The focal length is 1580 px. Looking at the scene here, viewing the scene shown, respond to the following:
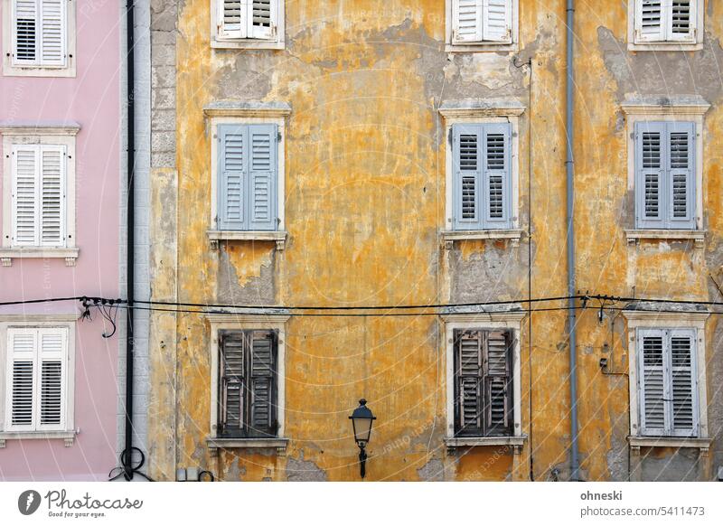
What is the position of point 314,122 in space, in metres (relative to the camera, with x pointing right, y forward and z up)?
(-0.77, 26.09, 2.31)

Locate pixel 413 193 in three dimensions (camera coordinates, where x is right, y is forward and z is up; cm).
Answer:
(85, 2600, 113)

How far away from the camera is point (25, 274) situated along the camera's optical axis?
25.8 meters

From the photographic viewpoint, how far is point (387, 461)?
2575cm

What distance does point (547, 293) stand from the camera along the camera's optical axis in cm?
2586

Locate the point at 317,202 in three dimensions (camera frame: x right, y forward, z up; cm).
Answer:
(-72, 2595, 98)

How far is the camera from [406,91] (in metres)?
26.1

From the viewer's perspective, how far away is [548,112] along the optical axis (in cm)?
2598

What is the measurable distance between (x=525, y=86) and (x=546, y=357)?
4458 millimetres

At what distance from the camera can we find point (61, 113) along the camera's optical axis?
2600cm

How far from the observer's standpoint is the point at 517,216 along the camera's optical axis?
25891 mm

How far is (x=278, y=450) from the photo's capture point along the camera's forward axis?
2570 cm

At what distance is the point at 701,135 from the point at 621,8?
2471mm

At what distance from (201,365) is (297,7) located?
6102 mm

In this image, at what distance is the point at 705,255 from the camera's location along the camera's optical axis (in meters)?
25.8

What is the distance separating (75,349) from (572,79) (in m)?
9.22

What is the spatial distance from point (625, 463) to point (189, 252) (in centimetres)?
788

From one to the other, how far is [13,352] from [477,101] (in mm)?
8586
